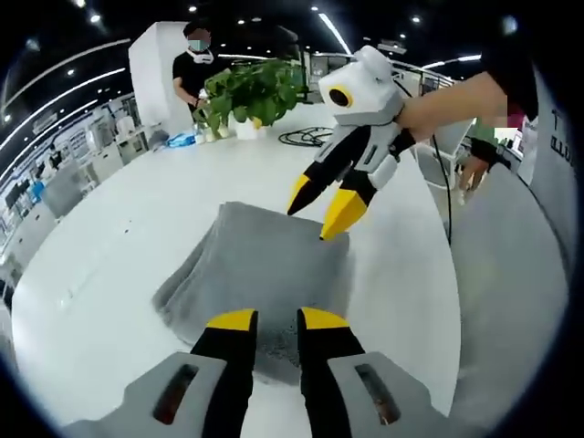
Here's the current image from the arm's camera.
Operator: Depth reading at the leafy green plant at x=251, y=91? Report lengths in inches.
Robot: roughly 19.8 in
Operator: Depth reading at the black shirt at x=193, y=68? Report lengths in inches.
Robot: roughly 39.8 in
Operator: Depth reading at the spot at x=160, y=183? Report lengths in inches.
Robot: roughly 17.9 in
